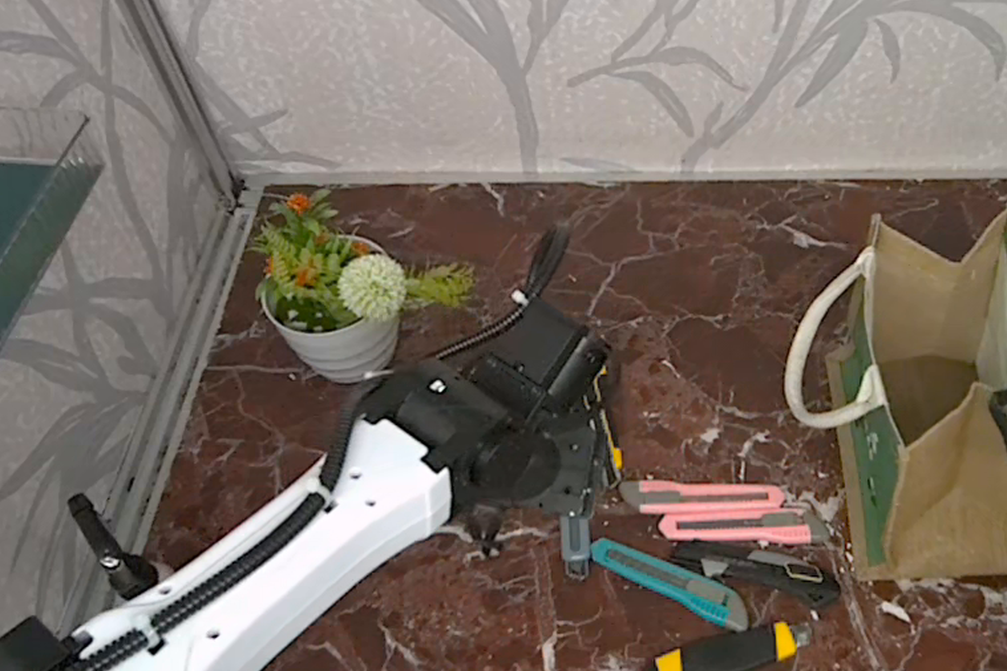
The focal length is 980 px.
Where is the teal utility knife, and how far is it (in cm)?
(718, 603), 87.6 cm
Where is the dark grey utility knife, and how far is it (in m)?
(767, 575), 0.898 m
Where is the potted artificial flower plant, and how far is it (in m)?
(334, 300), 0.934 m
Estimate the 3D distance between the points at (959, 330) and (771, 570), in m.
0.282
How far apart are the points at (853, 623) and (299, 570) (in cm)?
56.9
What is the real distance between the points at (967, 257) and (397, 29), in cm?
66.6
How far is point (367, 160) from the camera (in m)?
1.253
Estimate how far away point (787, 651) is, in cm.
85.9
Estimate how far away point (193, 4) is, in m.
1.071
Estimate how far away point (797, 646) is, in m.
0.860
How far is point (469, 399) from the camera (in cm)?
56.3
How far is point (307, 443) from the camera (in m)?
1.002
